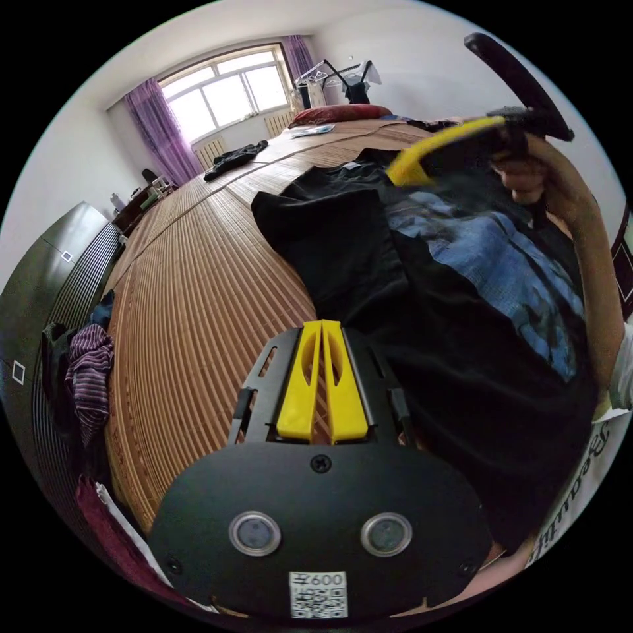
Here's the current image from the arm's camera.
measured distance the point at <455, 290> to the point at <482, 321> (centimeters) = 12.4
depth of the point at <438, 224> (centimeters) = 58.9
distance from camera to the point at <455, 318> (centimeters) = 44.0
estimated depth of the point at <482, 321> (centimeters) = 40.5
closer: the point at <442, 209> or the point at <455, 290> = point at <455, 290>
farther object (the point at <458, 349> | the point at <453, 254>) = point at <453, 254>
